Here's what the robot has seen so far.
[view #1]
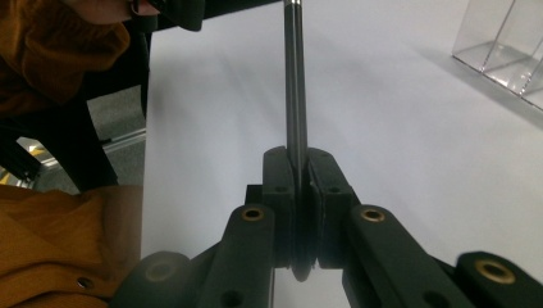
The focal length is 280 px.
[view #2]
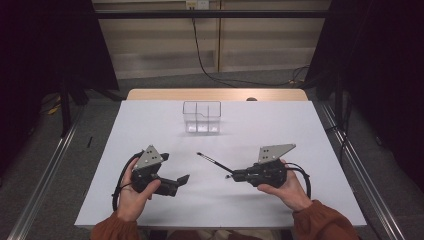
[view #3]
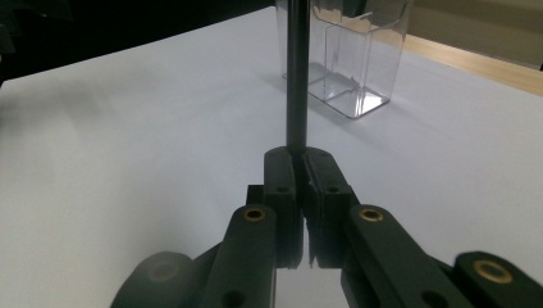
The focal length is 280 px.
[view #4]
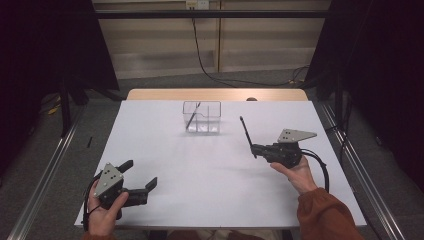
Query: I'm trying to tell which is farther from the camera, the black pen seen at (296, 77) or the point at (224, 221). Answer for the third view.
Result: the point at (224, 221)
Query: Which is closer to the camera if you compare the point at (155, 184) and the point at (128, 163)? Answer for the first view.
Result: the point at (155, 184)
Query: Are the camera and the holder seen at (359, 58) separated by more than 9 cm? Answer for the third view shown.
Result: yes
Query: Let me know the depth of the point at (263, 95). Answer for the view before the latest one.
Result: 32.4 cm
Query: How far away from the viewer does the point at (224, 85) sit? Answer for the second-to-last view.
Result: 35.0 cm
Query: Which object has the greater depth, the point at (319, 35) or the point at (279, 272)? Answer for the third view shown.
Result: the point at (319, 35)
